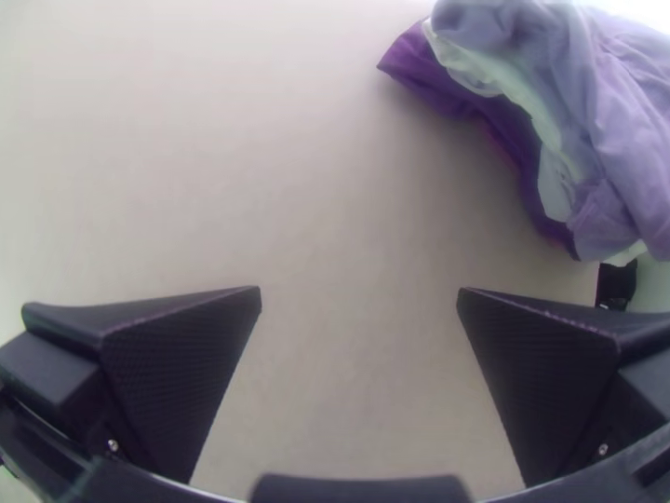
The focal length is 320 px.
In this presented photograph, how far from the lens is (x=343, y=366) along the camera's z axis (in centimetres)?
22.3

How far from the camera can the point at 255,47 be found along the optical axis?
0.808 ft

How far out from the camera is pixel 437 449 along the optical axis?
8.69 inches

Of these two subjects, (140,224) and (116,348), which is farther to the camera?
(140,224)

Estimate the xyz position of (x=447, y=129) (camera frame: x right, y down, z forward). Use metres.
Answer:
(0.100, -0.108, 0.259)

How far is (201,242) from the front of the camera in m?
0.222

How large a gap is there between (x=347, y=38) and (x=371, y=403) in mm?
323

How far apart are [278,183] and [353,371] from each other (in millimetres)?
149

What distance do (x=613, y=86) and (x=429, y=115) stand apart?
0.543ft

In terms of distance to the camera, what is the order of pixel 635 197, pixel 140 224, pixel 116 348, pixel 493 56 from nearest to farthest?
pixel 116 348 → pixel 635 197 → pixel 493 56 → pixel 140 224

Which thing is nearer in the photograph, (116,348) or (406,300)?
(116,348)

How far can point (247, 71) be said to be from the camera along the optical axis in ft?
0.795

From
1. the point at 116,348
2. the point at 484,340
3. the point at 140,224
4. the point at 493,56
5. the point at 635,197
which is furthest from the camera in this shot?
the point at 140,224

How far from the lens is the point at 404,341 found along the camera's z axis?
23.1 centimetres

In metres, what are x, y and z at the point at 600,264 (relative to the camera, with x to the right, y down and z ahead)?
(0.294, 0.025, 0.267)

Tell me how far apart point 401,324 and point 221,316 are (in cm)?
17.1

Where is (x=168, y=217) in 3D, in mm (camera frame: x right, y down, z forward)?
(-127, -22, 220)

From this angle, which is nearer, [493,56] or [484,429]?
[493,56]

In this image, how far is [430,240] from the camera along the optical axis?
0.243m

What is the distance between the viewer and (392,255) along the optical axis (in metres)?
0.238

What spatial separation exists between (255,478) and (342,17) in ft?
1.408

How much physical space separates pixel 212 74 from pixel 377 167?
0.169 metres

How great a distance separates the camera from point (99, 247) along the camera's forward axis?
209 millimetres
